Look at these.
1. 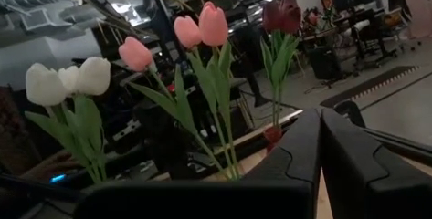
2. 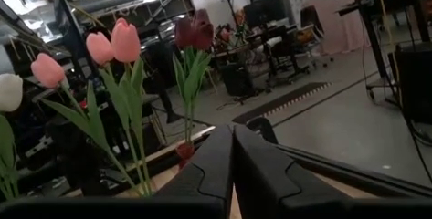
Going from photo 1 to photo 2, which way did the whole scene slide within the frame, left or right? left
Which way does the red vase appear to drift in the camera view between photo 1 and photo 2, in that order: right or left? left
